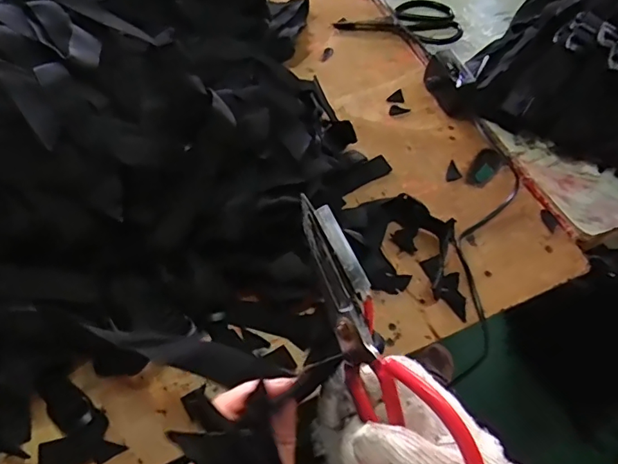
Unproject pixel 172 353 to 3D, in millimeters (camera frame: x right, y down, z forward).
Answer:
(-102, 90, 372)

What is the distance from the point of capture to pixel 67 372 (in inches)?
17.18

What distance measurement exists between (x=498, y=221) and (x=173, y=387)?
387 millimetres

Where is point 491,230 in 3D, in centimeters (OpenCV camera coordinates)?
(20.2, -0.1, 57.0)

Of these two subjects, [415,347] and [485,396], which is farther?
[485,396]

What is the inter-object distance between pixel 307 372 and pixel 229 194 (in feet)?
0.677

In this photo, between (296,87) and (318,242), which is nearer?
(318,242)

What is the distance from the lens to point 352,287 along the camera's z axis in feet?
0.996

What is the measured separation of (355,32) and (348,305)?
20.28 inches

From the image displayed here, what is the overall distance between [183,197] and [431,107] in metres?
0.352

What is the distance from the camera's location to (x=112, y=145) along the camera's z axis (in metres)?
0.422

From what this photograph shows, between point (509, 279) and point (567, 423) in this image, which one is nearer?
point (509, 279)

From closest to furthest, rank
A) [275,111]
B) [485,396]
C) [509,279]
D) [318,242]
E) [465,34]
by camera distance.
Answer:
1. [318,242]
2. [275,111]
3. [509,279]
4. [465,34]
5. [485,396]

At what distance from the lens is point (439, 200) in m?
0.584

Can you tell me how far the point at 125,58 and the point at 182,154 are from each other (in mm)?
105

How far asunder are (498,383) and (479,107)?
0.748 metres

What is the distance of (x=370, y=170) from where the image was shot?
1.944 feet

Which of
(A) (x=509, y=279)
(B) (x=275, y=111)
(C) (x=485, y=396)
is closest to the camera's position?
(B) (x=275, y=111)

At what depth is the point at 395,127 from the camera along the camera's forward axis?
0.627 metres

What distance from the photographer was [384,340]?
493mm

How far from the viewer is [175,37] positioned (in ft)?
1.619

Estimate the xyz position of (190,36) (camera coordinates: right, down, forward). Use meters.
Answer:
(-0.119, -0.195, 0.503)

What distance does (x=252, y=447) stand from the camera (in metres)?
0.255
